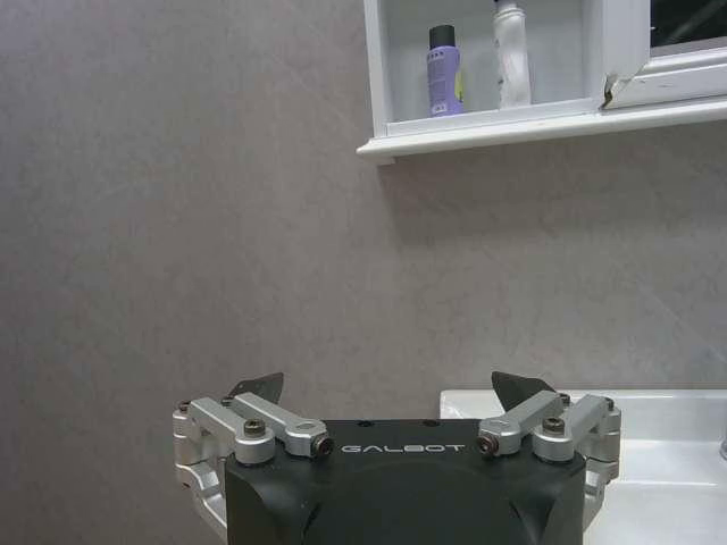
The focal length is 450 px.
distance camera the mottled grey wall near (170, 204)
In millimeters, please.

The depth is 772 millimeters.

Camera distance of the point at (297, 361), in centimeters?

77.2 centimeters or so.

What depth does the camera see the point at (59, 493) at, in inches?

The depth is 36.3 inches.

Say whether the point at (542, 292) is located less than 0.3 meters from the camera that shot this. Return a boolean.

false

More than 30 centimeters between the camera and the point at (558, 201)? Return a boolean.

true

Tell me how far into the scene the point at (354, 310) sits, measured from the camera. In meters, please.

0.734 meters.

